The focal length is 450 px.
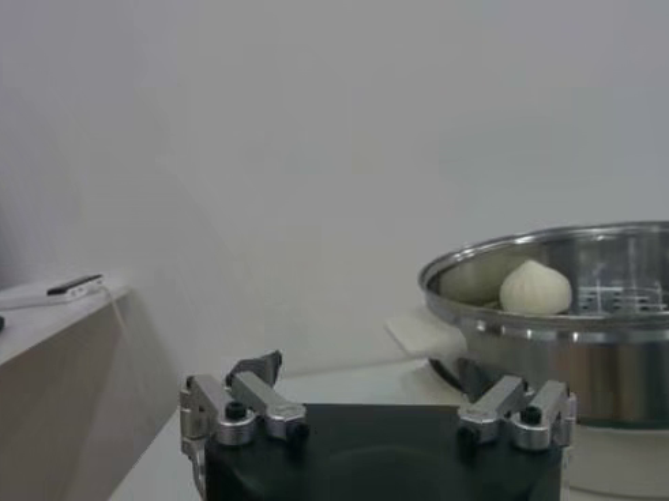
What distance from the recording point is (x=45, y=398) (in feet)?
2.63

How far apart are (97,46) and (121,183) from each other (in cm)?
20.4

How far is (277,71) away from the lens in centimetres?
67.3

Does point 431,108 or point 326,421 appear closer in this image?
point 326,421

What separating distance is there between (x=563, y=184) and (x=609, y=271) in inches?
10.41

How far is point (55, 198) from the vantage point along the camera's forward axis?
73.0 cm

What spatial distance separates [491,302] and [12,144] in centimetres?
75.1

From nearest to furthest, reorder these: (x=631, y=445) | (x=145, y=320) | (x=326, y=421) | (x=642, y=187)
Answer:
1. (x=326, y=421)
2. (x=631, y=445)
3. (x=642, y=187)
4. (x=145, y=320)

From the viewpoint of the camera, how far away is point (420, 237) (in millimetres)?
703

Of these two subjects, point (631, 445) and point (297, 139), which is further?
point (297, 139)

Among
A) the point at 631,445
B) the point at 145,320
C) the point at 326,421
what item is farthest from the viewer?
the point at 145,320

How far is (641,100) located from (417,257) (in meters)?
0.41

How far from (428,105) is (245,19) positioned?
0.975 ft

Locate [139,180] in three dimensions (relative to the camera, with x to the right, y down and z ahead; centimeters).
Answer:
(-30.6, -11.0, 71.6)

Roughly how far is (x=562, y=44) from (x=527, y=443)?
671 millimetres

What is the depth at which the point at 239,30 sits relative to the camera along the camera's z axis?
0.67 meters

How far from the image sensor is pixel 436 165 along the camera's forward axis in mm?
682

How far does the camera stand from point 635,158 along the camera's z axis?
0.66 m

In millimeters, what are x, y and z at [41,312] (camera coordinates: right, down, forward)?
(-390, 83, 610)

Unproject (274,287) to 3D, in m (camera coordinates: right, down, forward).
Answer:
(-0.096, 0.061, 0.733)

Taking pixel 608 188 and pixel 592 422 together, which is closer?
pixel 592 422

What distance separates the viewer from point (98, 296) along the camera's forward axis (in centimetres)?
68.2

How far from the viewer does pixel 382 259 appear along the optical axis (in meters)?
0.71
